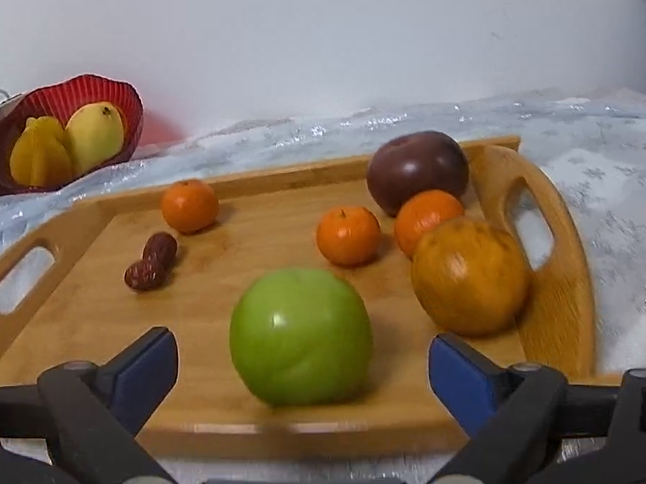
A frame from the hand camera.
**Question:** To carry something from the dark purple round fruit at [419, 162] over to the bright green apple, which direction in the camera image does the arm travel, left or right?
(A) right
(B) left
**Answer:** B

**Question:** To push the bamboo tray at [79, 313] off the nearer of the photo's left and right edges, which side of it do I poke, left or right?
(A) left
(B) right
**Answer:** B

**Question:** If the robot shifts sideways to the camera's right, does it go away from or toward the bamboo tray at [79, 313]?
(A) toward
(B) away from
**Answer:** B

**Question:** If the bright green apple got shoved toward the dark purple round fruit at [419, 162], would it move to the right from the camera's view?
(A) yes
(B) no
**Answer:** A

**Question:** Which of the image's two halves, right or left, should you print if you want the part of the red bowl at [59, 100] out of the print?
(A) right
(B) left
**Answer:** A

